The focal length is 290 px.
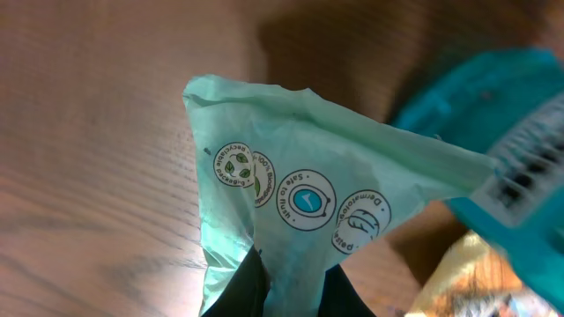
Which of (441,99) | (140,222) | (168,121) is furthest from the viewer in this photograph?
(140,222)

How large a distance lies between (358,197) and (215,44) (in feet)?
0.365

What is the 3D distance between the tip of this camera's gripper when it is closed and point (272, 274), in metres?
0.023

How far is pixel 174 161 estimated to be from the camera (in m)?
0.164

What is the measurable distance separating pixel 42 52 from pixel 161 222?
110 mm

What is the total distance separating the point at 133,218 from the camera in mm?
176

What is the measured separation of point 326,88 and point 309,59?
0.67 inches

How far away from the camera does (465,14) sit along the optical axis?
137 mm

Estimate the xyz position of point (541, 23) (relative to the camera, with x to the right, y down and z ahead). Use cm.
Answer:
(12.5, -6.6, 13.8)

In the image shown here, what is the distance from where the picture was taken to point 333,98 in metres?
0.151

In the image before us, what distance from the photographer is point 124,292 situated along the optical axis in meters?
0.197

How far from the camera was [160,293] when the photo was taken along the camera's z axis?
7.71 inches

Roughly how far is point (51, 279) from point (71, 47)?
0.156 metres

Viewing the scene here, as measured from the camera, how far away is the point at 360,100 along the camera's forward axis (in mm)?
151

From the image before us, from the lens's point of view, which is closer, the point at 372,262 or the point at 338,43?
the point at 338,43

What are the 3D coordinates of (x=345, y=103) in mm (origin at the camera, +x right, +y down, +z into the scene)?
(32, -30, 152)

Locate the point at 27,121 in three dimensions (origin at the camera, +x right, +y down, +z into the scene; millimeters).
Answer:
(-142, -21, 157)

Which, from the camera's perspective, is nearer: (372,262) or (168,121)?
(168,121)

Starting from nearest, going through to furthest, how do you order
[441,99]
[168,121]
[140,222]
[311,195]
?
[311,195]
[441,99]
[168,121]
[140,222]

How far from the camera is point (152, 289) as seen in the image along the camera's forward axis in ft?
0.639

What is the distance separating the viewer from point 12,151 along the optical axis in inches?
6.41

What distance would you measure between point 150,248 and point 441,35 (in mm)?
207

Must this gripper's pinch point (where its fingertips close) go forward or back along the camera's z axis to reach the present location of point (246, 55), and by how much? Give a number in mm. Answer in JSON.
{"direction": "forward", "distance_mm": 49}

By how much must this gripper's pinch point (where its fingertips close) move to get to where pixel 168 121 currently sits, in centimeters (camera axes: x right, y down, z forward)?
(-6.2, -5.5, 6.0)

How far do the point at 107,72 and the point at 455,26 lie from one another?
177mm

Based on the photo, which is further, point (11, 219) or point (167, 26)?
point (11, 219)

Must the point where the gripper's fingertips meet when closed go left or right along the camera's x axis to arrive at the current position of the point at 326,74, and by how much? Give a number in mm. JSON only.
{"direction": "right", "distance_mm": 22}
